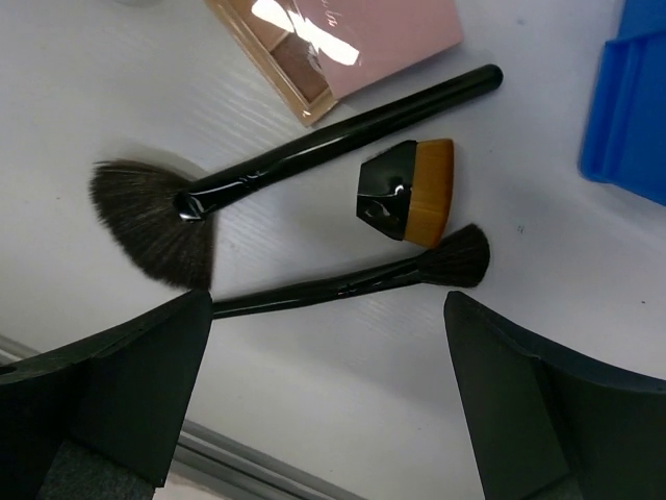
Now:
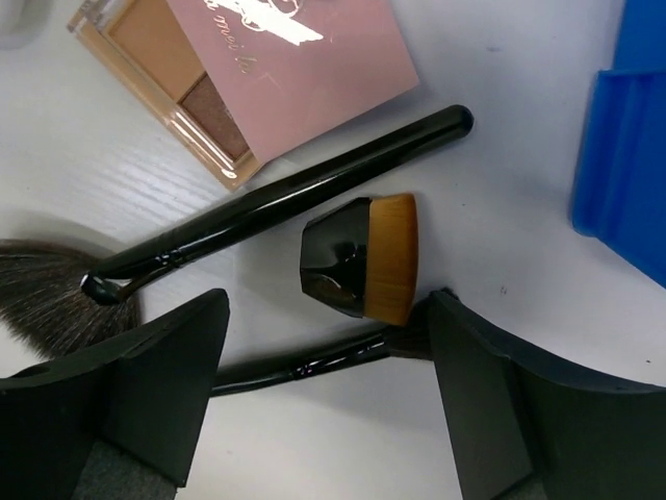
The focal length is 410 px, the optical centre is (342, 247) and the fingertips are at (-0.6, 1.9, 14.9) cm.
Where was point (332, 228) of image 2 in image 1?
[385, 164]
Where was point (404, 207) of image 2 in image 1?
[444, 149]
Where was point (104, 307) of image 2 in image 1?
[187, 223]
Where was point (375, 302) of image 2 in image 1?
[414, 225]
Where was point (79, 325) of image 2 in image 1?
[165, 238]
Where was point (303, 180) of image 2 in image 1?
[364, 119]
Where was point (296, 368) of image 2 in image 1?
[338, 289]
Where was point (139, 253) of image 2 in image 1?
[224, 177]
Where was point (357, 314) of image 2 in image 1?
[398, 236]
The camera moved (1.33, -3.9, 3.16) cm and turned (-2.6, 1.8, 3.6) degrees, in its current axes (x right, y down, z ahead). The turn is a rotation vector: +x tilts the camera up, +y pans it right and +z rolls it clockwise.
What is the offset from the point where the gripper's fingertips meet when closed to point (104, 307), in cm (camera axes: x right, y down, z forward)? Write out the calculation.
In image 1: (187, 223)
Lens distortion: small
With the camera's turn undone = (187, 223) rotated by (2.6, -1.8, -3.6) degrees = (170, 214)
Parallax in y = 214 - 307 = -93 px
Pixels from centre = 214 - 247 = -33 px
Depth = (focal length * move down - pixels from centre * move ahead) / parallax = (410 * (-3.9) - (-33) * 3.16) / (-93) = (-1599 - (-104.28)) / (-93) = -1494.72 / (-93) = 16.1 cm
Right of the camera = (x - centre x) * depth / focal length = (104 - 342) * 16.1 / 410 = -9.3 cm
Down from the camera = (y - centre y) * depth / focal length = (307 - 247) * 16.1 / 410 = 2.4 cm
From the fingertips = (right, down, depth) - fingertips = (-9.3, 2.4, 16.1) - (-0.6, 1.9, 14.9) = (-8.7, 0.5, 1.2) cm
Between the fingers? no
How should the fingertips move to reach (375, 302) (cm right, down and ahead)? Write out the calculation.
In image 1: (414, 225)
Lens distortion: small
With the camera's turn undone = (414, 225) rotated by (2.6, -1.8, -3.6) degrees = (399, 202)
Parallax in y = 202 - 302 = -100 px
Pixels from centre = 202 - 247 = -45 px
Depth = (focal length * move down - pixels from centre * move ahead) / parallax = (410 * (-3.9) - (-45) * 3.16) / (-100) = (-1599 - (-142.2)) / (-100) = -1456.8 / (-100) = 14.6 cm
Right of the camera = (x - centre x) * depth / focal length = (375 - 342) * 14.6 / 410 = 1.2 cm
Down from the camera = (y - centre y) * depth / focal length = (302 - 247) * 14.6 / 410 = 2.0 cm
From the fingertips = (right, down, depth) - fingertips = (1.2, 2.0, 14.6) - (-0.6, 1.9, 14.9) = (1.8, 0.1, -0.3) cm
Between the fingers? yes
